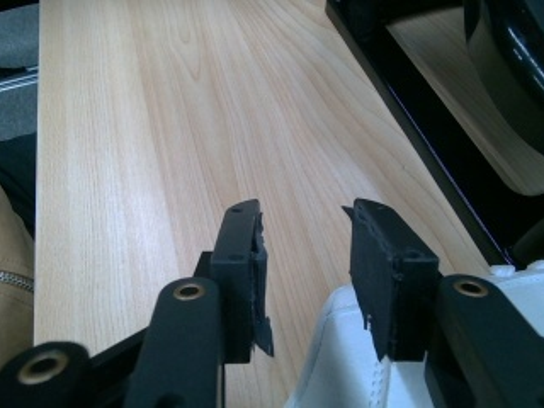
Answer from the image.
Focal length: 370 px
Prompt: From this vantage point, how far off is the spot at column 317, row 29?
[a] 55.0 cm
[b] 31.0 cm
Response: b

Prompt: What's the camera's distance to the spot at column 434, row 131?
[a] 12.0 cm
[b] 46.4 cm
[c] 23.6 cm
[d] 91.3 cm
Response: c

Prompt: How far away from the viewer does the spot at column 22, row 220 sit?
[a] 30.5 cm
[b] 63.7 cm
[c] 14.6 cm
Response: a

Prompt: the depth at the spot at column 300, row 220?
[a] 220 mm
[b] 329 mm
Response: a

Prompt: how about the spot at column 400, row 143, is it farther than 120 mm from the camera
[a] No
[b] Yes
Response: b

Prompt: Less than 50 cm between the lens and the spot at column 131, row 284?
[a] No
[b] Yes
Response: b

